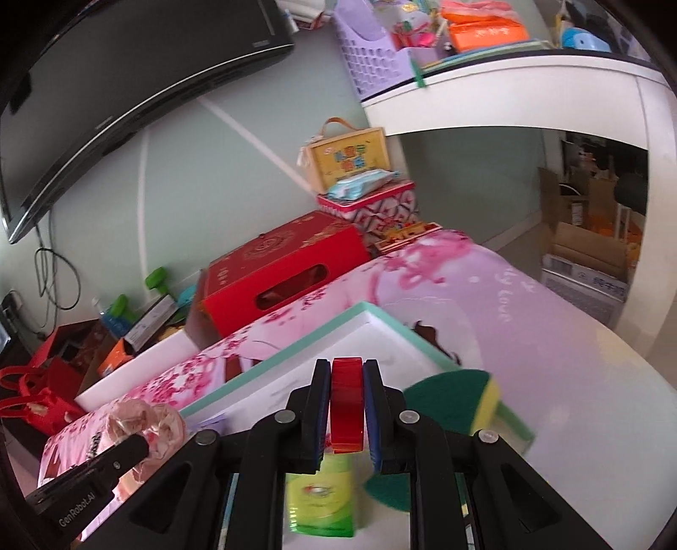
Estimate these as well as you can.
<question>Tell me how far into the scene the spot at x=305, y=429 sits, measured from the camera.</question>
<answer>About 7.4 cm</answer>
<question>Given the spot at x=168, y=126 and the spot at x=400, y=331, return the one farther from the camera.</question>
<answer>The spot at x=168, y=126</answer>
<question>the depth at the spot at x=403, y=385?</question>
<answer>About 22.8 cm</answer>
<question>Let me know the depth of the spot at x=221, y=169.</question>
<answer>About 57.1 cm</answer>
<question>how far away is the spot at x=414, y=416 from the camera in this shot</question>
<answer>About 7.7 cm</answer>
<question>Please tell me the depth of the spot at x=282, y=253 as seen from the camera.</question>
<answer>About 50.4 cm</answer>
